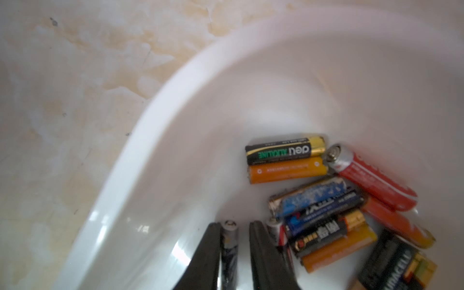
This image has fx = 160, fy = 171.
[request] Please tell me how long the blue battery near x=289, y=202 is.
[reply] Lengthwise, the blue battery near x=289, y=202 comes in at around 4.4 centimetres.
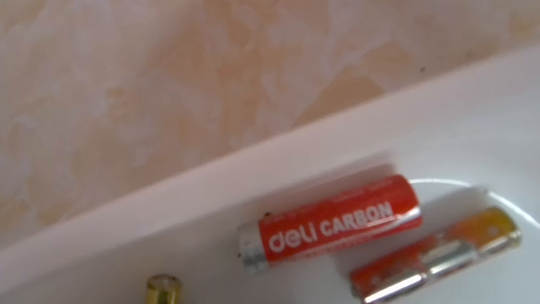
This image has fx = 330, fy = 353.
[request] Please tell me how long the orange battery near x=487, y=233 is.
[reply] Lengthwise, the orange battery near x=487, y=233 comes in at around 4.7 centimetres.
